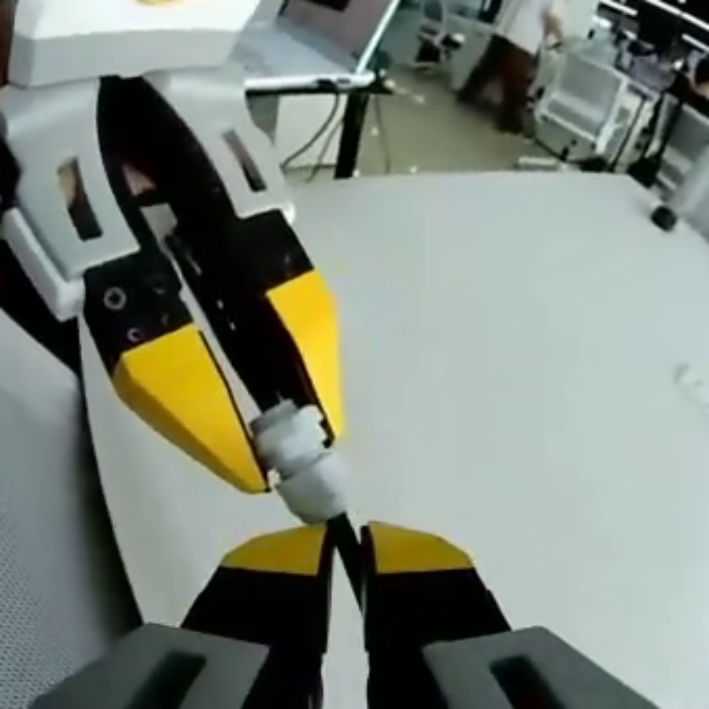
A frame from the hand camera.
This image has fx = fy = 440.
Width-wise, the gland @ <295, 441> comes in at 17 mm.
